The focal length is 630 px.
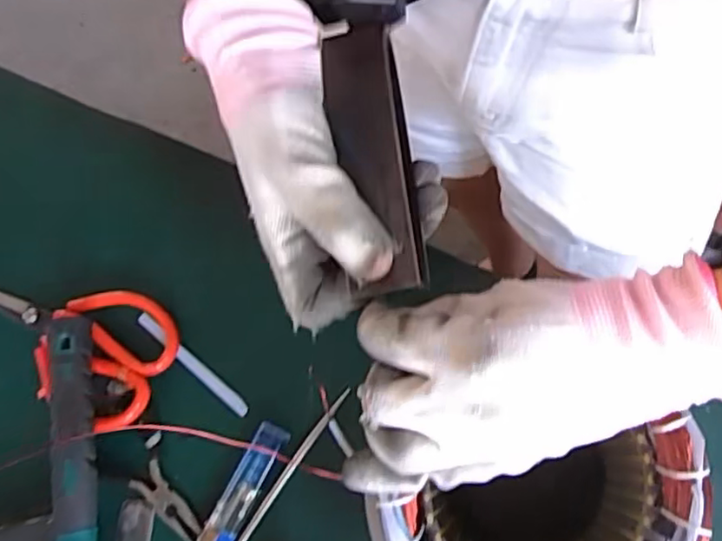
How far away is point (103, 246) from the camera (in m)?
0.533

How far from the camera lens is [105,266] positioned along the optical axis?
527mm

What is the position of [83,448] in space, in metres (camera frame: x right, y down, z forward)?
(-0.173, 0.114, 0.446)

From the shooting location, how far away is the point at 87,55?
5.301 ft

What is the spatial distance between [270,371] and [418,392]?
0.254m

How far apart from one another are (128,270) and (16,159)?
132 millimetres

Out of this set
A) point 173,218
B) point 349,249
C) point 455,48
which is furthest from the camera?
point 173,218

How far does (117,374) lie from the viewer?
1.565 feet

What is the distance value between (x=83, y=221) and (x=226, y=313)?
142 mm

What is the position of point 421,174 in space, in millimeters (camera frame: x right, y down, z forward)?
(29, -45, 290)

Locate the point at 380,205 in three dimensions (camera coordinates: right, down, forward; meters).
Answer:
(0.010, -0.028, 0.275)

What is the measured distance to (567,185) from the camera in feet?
1.606

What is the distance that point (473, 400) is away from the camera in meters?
0.222

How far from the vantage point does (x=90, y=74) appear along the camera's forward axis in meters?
1.587

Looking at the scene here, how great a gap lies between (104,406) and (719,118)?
0.480 metres

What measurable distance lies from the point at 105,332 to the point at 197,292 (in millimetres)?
66

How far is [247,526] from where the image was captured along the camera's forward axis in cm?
43.5

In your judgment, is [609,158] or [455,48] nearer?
[455,48]

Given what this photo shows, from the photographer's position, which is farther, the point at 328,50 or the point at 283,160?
the point at 328,50

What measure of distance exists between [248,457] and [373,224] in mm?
249

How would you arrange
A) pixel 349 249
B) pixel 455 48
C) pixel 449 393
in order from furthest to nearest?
pixel 455 48
pixel 349 249
pixel 449 393

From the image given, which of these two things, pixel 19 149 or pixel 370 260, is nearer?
pixel 370 260

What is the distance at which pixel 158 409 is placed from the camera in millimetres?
465
